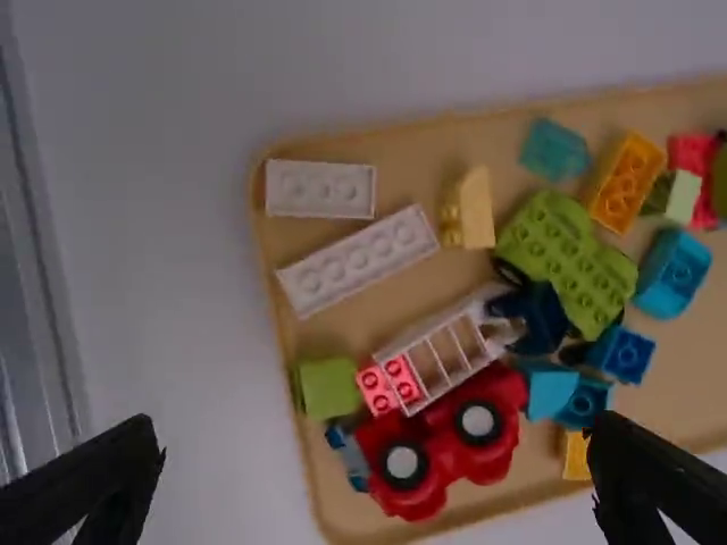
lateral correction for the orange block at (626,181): Right.
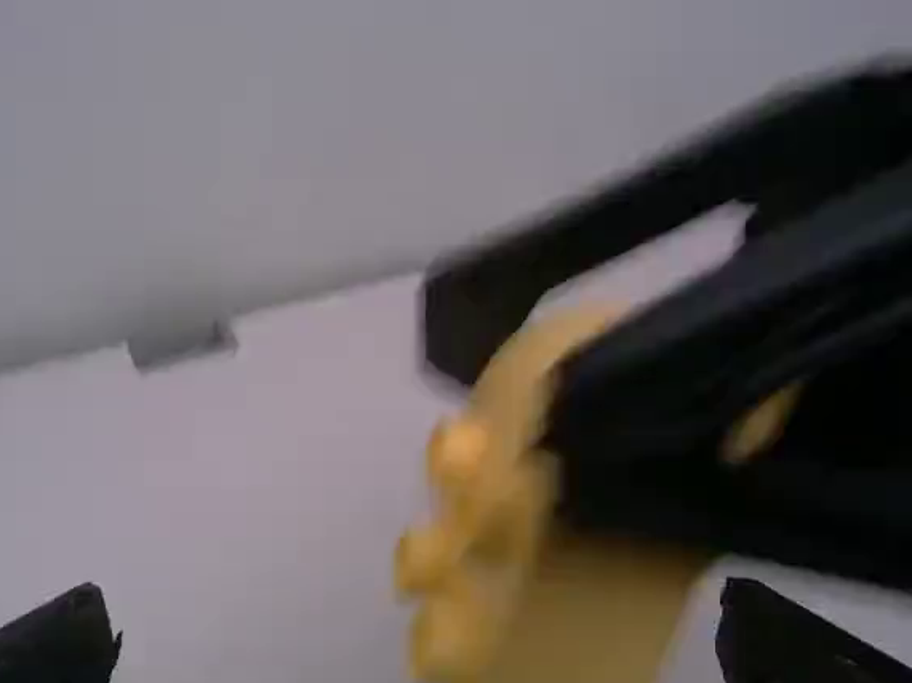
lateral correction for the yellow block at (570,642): Right.
